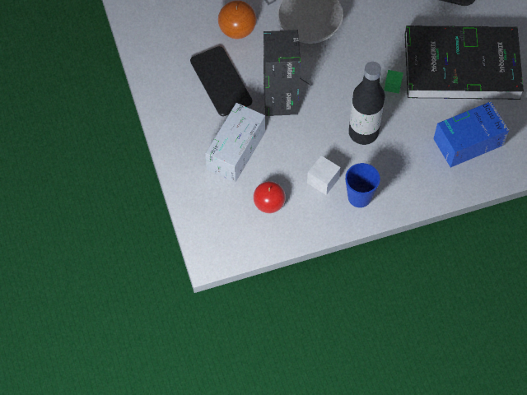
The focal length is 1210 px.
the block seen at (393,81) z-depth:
2.42 metres
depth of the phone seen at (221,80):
2.45 metres
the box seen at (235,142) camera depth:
2.32 metres
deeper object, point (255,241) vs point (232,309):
point (232,309)
